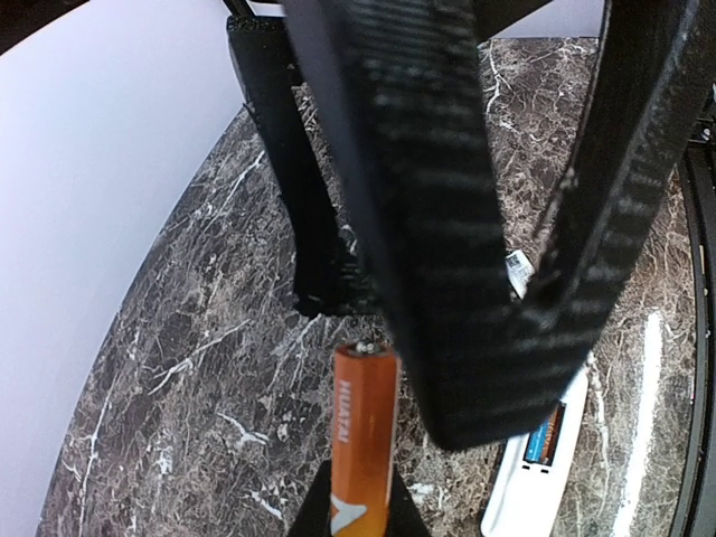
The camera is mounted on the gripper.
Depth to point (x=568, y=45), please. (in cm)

43.1 cm

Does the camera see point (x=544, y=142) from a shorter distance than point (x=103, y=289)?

yes

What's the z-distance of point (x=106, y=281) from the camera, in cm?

53.6 cm

